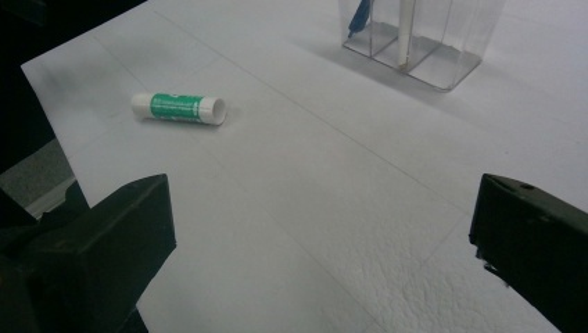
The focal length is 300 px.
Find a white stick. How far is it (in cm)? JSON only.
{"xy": [402, 61], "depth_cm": 27.3}
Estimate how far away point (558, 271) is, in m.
0.064
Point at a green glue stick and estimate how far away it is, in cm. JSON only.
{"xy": [182, 107], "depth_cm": 28.2}
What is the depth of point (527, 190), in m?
0.076
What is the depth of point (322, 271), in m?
0.196
